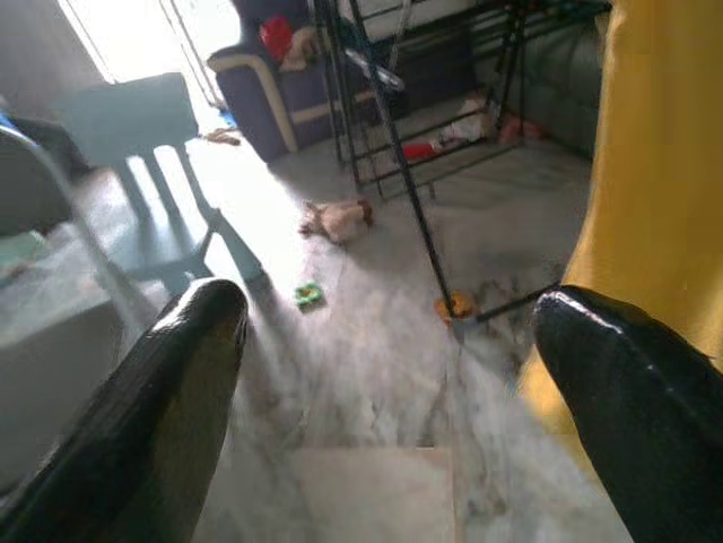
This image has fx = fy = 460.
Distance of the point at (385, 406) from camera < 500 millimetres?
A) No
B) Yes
A
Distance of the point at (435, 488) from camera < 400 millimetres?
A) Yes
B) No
B
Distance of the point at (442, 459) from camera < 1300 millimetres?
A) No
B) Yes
B
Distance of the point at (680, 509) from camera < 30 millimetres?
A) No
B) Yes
A
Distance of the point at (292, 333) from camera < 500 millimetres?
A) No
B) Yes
A
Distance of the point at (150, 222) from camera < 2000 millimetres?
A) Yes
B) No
A
